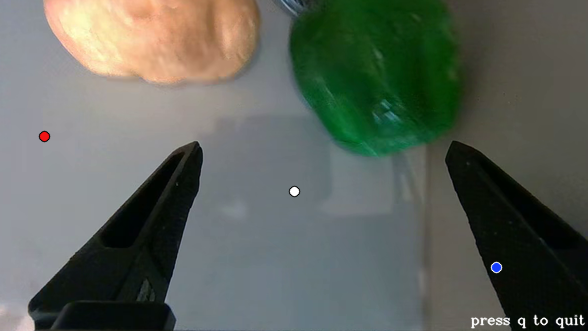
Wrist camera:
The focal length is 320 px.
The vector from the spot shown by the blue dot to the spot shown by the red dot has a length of 205mm.
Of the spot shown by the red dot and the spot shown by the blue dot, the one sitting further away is the spot shown by the red dot.
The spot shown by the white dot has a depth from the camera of 184mm.
